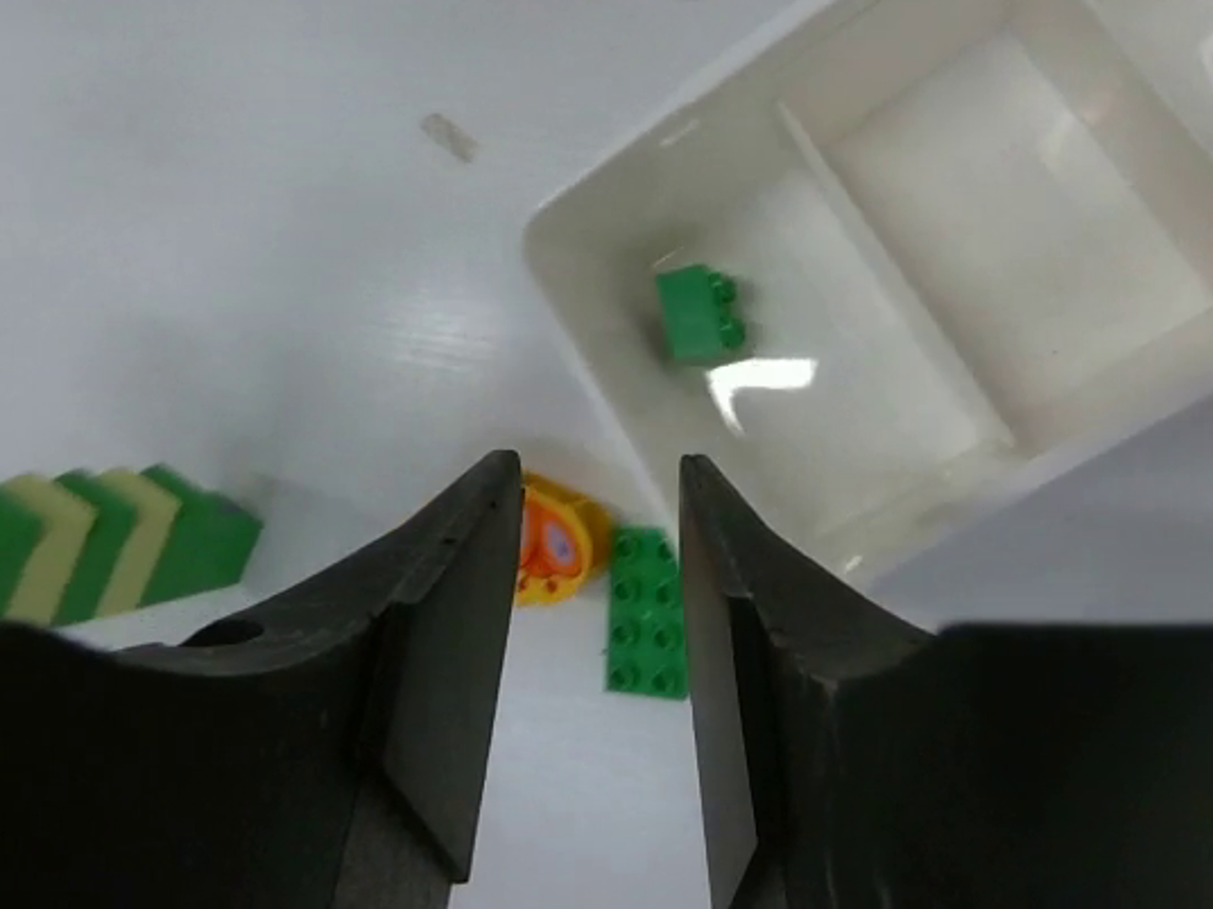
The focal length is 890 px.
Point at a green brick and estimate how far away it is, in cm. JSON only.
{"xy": [643, 604], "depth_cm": 33.3}
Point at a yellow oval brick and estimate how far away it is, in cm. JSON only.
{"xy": [155, 507], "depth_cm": 33.6}
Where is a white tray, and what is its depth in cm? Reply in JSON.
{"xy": [1021, 186], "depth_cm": 30.6}
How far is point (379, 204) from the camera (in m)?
0.38
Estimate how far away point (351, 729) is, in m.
0.07
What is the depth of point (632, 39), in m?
0.36
